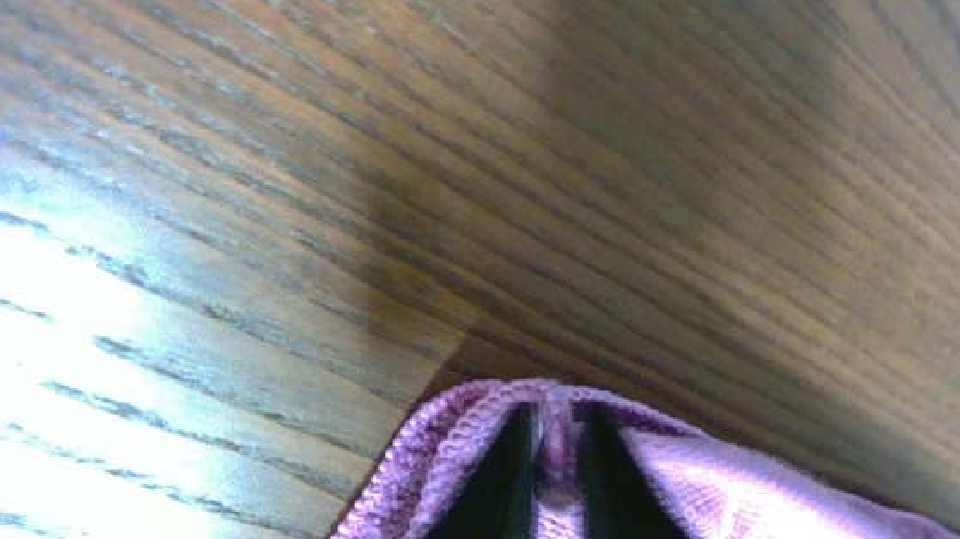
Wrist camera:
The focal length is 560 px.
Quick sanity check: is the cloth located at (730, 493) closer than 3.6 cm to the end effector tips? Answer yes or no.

No

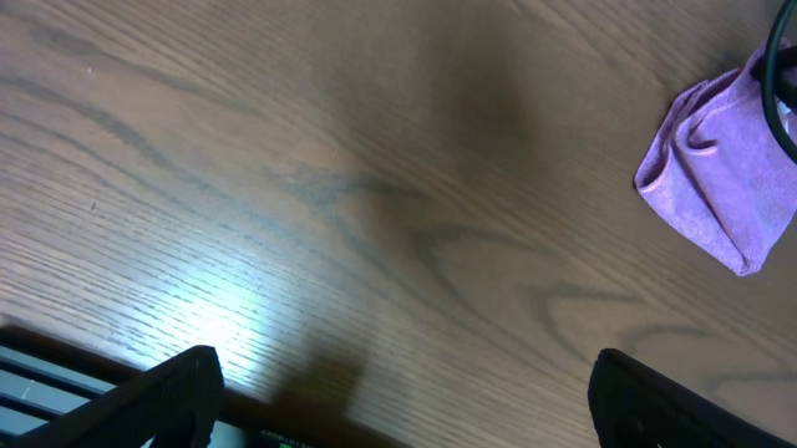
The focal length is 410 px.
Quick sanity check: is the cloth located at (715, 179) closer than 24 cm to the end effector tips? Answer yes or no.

No

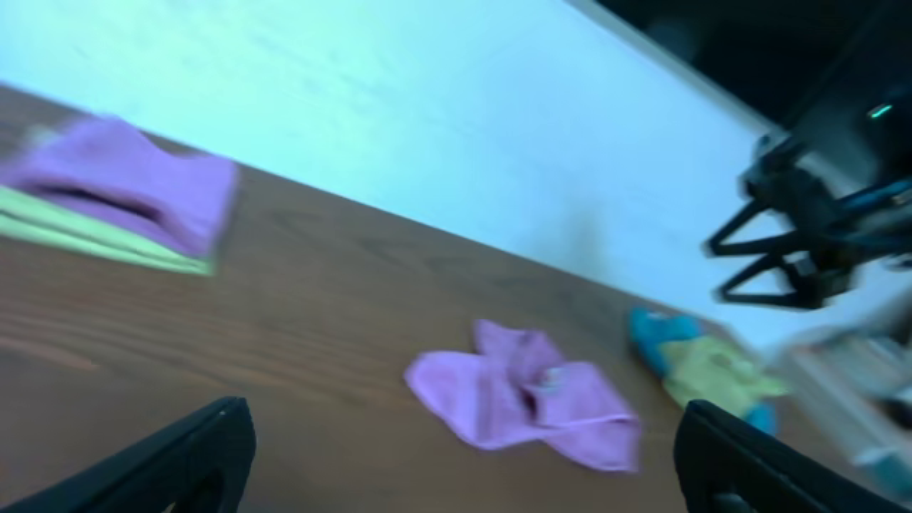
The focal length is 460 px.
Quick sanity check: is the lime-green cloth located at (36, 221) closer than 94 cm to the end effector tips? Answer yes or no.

Yes

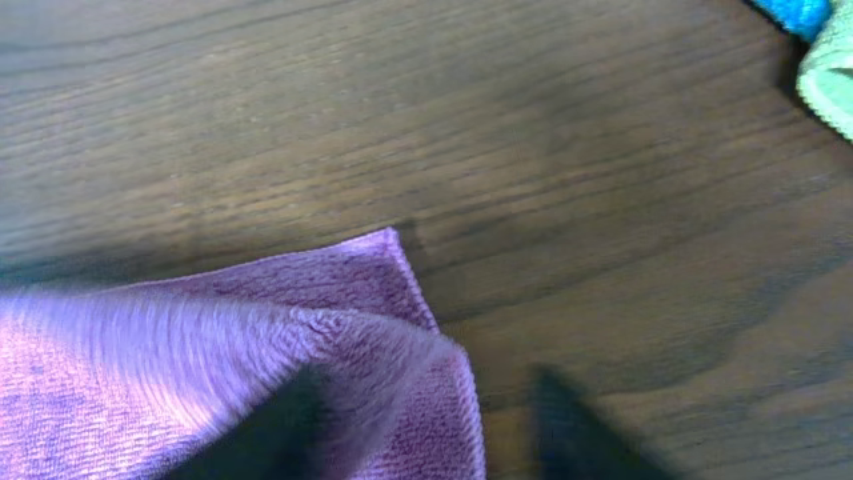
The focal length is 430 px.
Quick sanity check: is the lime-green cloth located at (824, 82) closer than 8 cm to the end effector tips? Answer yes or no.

No

